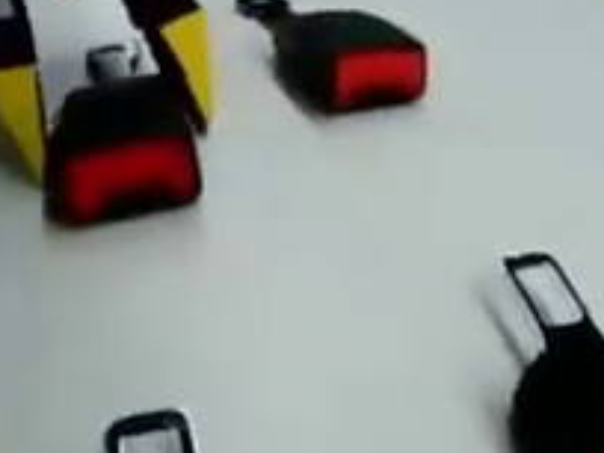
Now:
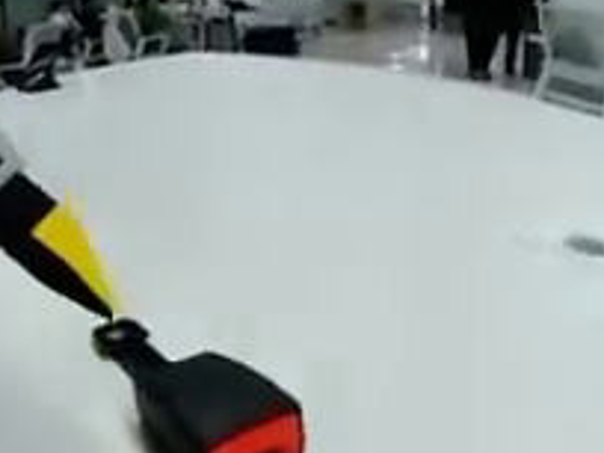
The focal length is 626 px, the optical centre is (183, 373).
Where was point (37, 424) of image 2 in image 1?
hidden
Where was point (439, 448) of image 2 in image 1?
[549, 131]
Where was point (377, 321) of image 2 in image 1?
[506, 38]
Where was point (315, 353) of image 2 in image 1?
[445, 44]
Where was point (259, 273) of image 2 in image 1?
out of view
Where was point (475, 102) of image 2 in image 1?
out of view
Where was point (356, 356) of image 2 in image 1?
[483, 54]
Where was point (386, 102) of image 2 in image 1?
out of view
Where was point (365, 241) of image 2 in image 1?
out of view
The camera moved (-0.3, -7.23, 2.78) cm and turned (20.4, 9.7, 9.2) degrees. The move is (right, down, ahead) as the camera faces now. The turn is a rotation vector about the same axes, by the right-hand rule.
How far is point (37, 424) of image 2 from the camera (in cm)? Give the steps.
Same point in image 1: hidden, so can't triangulate
Depth by eye: about 30.4 cm
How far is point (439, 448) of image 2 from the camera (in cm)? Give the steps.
Same point in image 1: (549, 131)
Lens distortion: too large to triangulate
Depth by eye: about 25.9 cm
